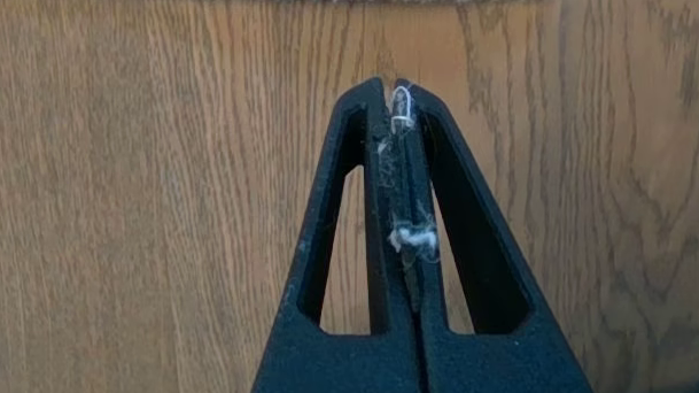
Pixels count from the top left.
From the look of it, the surface at x=199, y=303 is 525 millimeters from the camera.
Of the surface at x=46, y=320 and the surface at x=657, y=68, nearest the camera position is the surface at x=657, y=68.
The range from the camera to the surface at x=30, y=195 is 486 millimeters.
The estimated depth of the surface at x=622, y=314 from the camera is 527 millimeters.
The surface at x=204, y=184 has a depth from the camera of 480 millimeters.
In this image, the depth of the surface at x=237, y=48 is roughly 438 millimeters.
